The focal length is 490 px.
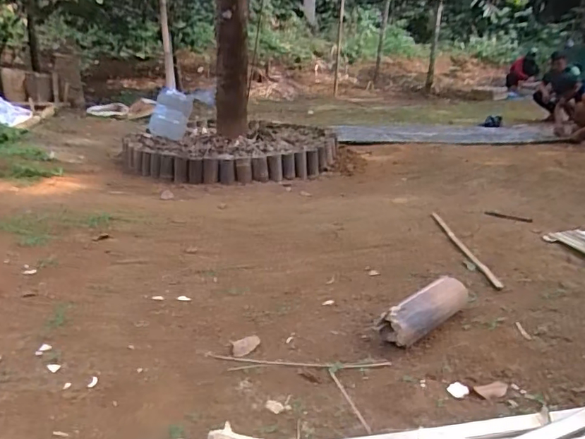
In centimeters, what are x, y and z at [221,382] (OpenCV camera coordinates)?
(-16.3, 37.5, 113.1)

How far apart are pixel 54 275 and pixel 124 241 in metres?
0.316

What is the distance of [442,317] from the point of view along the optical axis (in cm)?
133.8

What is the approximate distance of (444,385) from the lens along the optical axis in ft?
3.800

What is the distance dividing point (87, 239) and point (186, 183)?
3.236ft

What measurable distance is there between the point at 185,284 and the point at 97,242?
47.5 cm

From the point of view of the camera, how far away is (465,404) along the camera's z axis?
1097 millimetres

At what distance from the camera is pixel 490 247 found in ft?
6.432

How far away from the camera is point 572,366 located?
1209 millimetres

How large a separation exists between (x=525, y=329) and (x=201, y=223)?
4.510 ft

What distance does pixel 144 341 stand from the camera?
126.7 centimetres

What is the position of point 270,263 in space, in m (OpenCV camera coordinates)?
(-0.080, 0.161, 1.796)

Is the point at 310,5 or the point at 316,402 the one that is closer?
the point at 316,402

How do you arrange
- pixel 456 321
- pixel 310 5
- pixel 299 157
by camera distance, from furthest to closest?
pixel 299 157
pixel 310 5
pixel 456 321

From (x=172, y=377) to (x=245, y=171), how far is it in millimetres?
1822

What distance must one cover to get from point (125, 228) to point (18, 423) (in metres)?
1.116

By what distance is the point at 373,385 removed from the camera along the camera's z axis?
3.770 feet

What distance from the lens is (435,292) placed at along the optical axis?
133.5 cm

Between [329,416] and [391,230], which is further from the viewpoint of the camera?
[391,230]

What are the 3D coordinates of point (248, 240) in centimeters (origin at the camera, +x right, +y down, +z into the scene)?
(-17.9, 8.5, 201.1)

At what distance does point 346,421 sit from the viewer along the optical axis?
102.0cm

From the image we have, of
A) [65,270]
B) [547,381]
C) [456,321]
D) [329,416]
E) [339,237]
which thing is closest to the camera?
[329,416]
